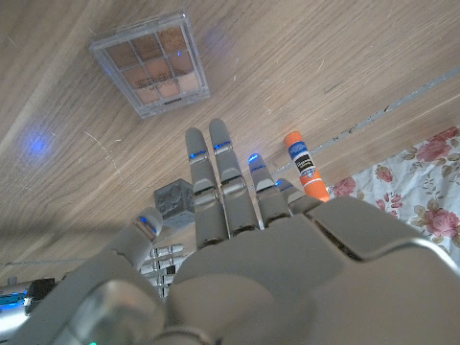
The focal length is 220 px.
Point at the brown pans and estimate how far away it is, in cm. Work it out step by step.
Location: (150, 75)
Edges: (124, 78), (189, 56)
Size in pixels = √((189 - 124)² + (78 - 56)²) = 69 px
Physical size ≈ 5.5 cm
Depth = focal length × physical size / size in pixels = 220 × 5.5 / 69 = 17.5 cm
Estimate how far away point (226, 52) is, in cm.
18.9
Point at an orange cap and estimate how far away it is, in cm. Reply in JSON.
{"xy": [316, 190], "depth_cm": 29.0}
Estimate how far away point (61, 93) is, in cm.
17.9
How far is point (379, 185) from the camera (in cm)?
55.1
